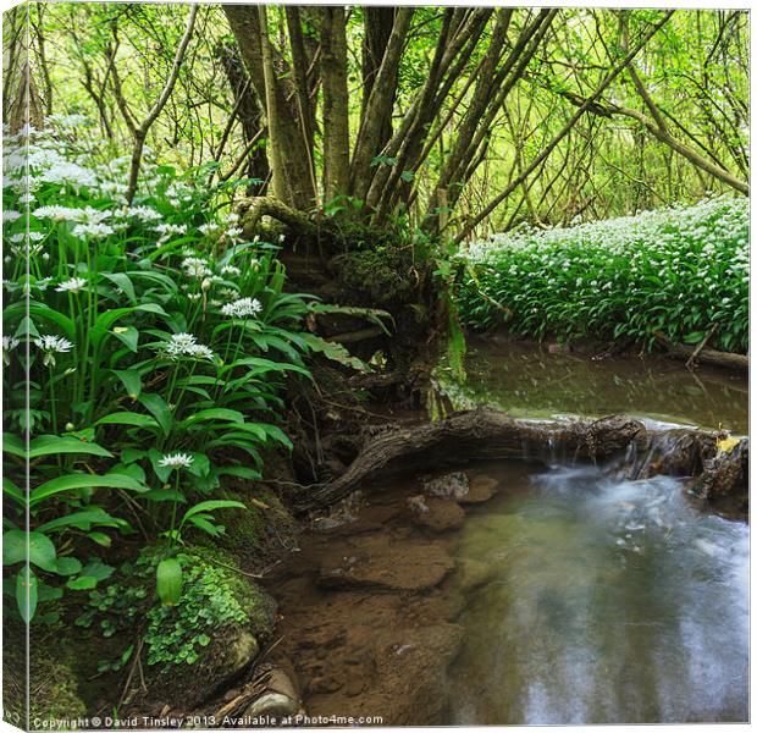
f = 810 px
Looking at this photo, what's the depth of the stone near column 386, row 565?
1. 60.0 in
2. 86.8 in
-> 1
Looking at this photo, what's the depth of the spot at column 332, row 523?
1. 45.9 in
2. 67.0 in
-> 2
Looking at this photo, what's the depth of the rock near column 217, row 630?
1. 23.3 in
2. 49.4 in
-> 2
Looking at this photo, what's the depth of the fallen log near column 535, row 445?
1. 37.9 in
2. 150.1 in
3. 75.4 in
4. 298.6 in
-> 3
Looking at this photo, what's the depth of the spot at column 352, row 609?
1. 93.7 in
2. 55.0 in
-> 2
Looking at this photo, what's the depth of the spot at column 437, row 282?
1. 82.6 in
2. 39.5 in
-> 1
